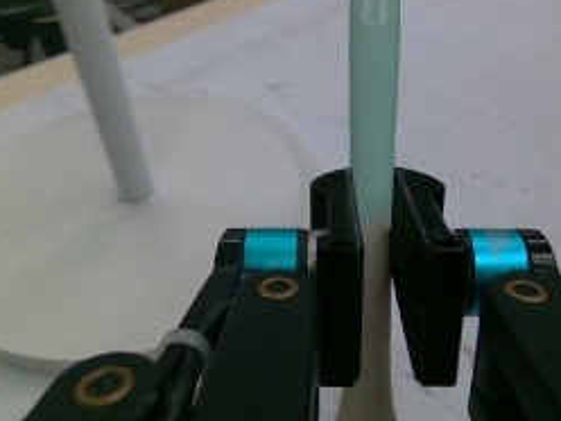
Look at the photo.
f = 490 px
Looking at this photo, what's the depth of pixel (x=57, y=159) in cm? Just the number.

31.2

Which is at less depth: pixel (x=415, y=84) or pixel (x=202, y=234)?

pixel (x=202, y=234)

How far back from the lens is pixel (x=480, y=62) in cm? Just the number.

39.8

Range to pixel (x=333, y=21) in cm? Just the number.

46.3

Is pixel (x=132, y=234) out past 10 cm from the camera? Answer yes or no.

Yes.

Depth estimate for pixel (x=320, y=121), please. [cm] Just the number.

34.7

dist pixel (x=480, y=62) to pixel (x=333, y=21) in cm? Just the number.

14.7

